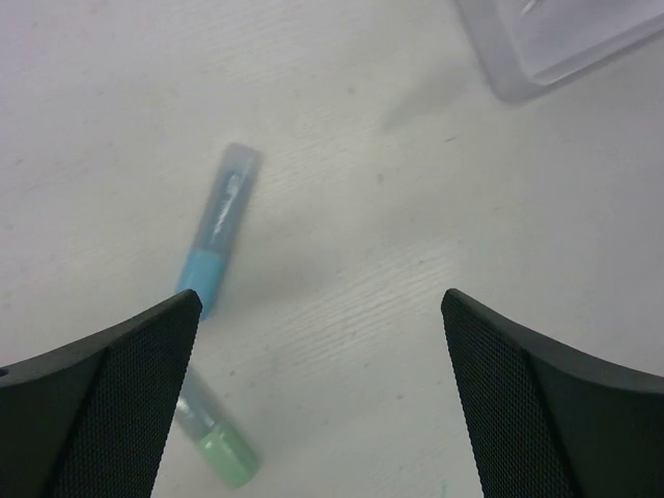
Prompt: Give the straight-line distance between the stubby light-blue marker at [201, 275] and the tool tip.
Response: around 5.1 inches

